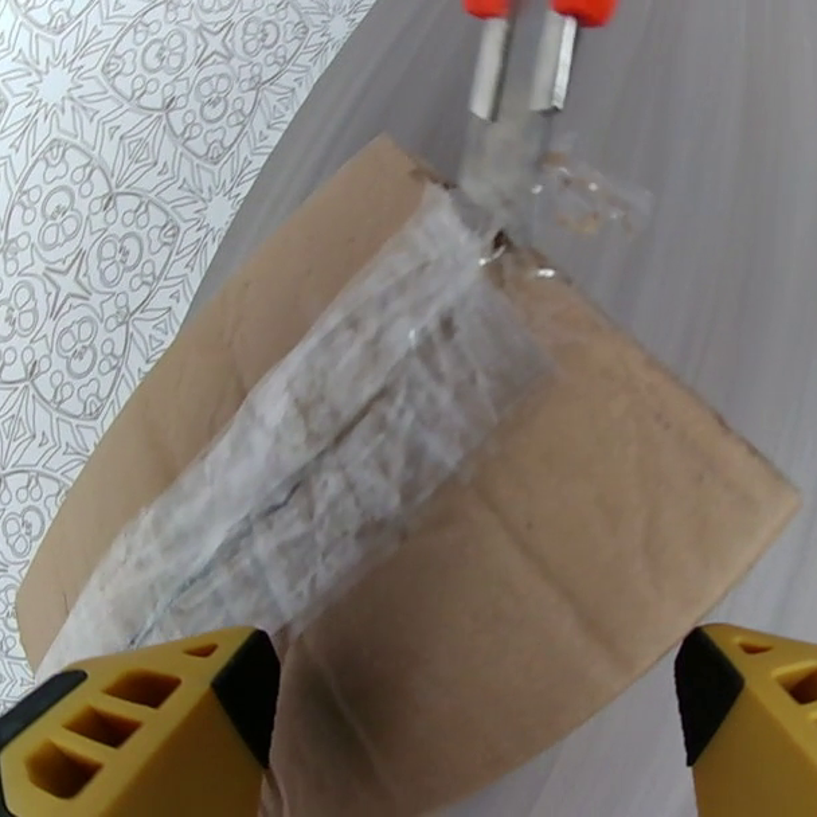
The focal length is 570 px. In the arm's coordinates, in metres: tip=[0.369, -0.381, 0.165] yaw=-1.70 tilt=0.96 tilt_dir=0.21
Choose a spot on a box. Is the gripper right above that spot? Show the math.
Box: at (547, 538)
Spot straight below the gripper: (477, 667)
Gap right in the image ≈ 0.013 m
Gap up in the image ≈ 0.023 m
Image right, in the arm's axes = (cos(yaw), sin(yaw)) = (cos(-1.70), sin(-1.70)) = (-0.129, -0.992)
Image up, in the arm's axes = (-sin(yaw), cos(yaw)) = (0.992, -0.129)
Move = gap right × image right + gap up × image up = 0.013 × (-0.129, -0.992) + 0.023 × (0.992, -0.129) = (0.021, -0.016) m
Target = tip + move = (0.369, -0.381) + (0.021, -0.016) = (0.390, -0.397) m
Length of the move = √(0.021² + (-0.016)²) = 0.026 m
Lined up (within 0.02 m)? 0.026 ≥ 0.02, so no
